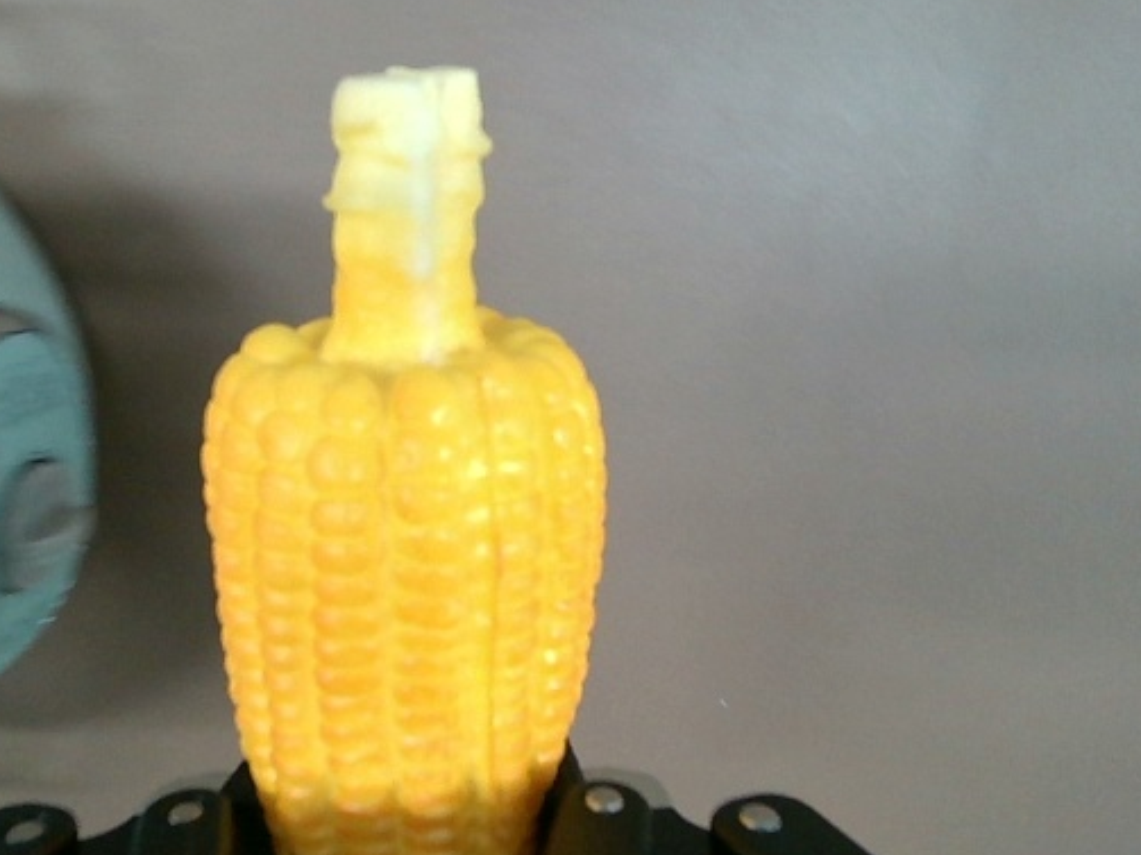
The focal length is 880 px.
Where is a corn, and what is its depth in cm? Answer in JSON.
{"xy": [409, 477], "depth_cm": 9.2}
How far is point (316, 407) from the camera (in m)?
0.095
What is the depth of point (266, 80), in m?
0.303
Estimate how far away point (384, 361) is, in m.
0.101
